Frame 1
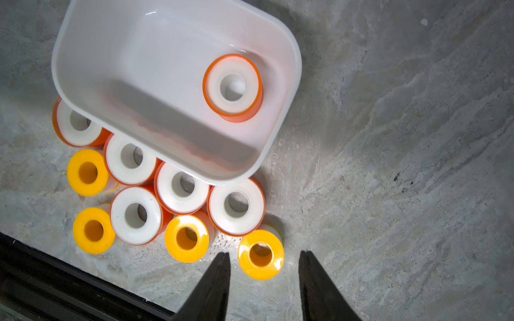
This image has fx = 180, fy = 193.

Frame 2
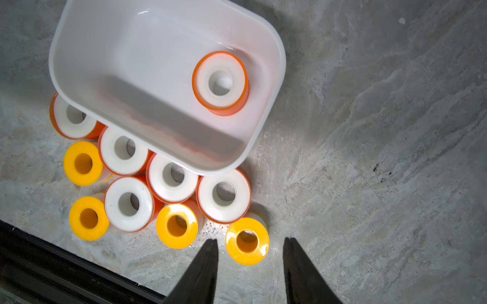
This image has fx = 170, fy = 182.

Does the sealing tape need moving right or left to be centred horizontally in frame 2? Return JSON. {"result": "right"}
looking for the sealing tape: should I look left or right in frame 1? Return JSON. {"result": "left"}
